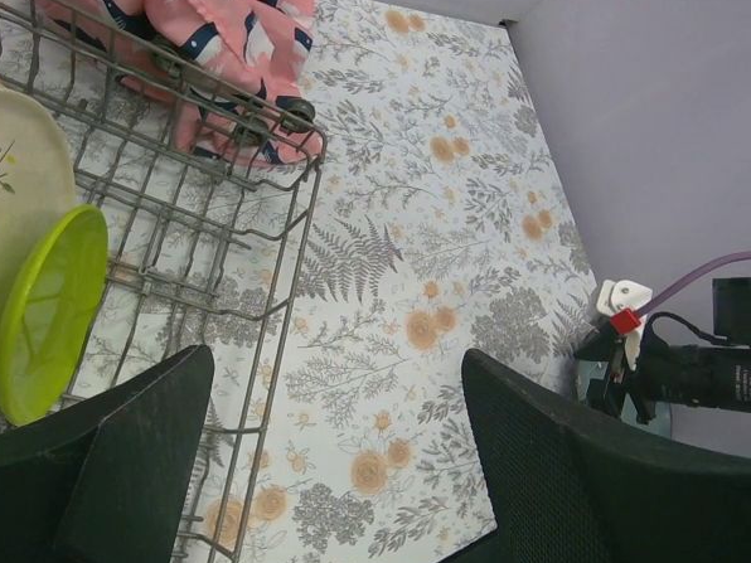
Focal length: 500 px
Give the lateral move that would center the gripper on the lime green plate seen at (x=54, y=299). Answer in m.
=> Best guess: 0.215 m left.
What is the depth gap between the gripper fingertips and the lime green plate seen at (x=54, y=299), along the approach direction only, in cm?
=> Around 15.4 cm forward.
